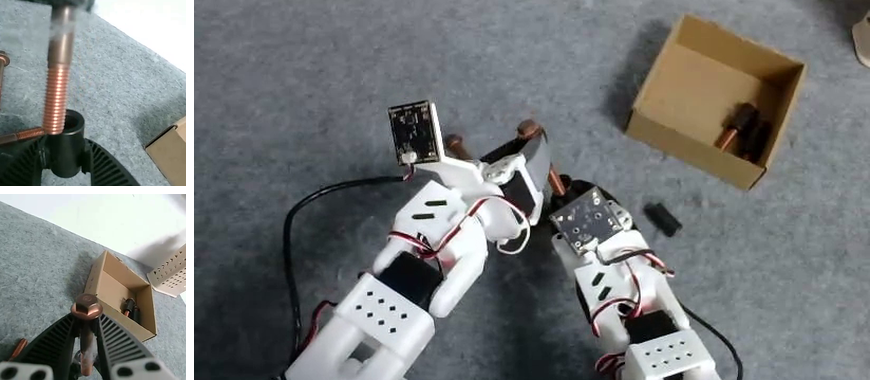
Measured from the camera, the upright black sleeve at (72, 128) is 108 millimetres away.
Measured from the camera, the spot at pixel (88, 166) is 111 millimetres away.
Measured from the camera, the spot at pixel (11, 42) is 270 millimetres away.
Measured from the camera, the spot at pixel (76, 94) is 258 millimetres away.
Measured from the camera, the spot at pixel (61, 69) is 88 millimetres away.
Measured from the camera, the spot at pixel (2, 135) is 176 millimetres away.
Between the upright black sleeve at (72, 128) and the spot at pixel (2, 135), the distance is 96 millimetres.
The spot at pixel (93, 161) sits 107 millimetres from the camera.
